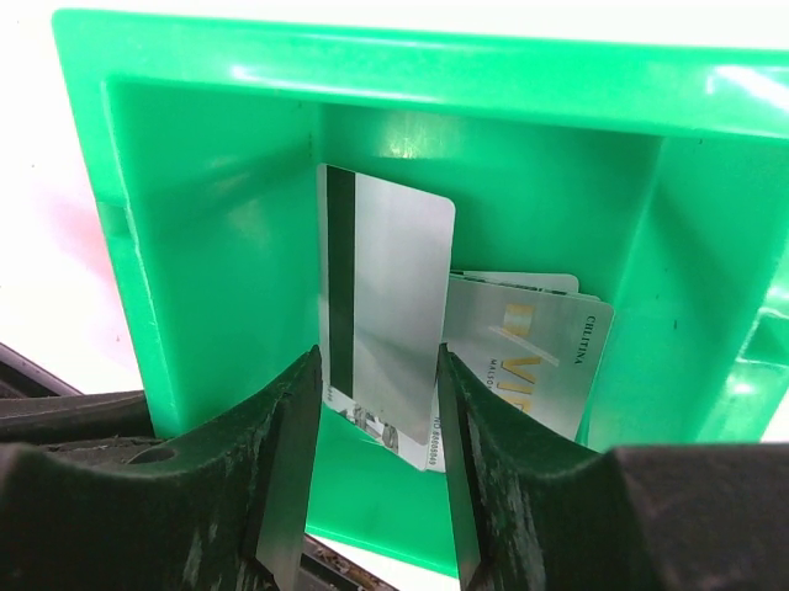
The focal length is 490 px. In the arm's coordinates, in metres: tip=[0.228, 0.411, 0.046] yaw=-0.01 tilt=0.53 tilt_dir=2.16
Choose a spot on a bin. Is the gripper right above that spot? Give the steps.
Bin: pixel (210, 246)
Where the gripper would land: (390, 343)
Gap right in the image ≈ -0.028 m
Gap up in the image ≈ 0.045 m
Image right, in the arm's axes = (cos(yaw), sin(yaw)) = (cos(-0.01), sin(-0.01)) = (1.000, -0.010)
Image up, in the arm's axes = (-sin(yaw), cos(yaw)) = (0.010, 1.000)
Move = gap right × image right + gap up × image up = -0.028 × (1.000, -0.010) + 0.045 × (0.010, 1.000) = (-0.028, 0.045) m
New position = tip + move = (0.228, 0.411) + (-0.028, 0.045) = (0.200, 0.456) m
Distance to move = √((-0.028)² + 0.045²) = 0.053 m
Lined up (within 0.02 m)? 0.053 ≥ 0.02, so no
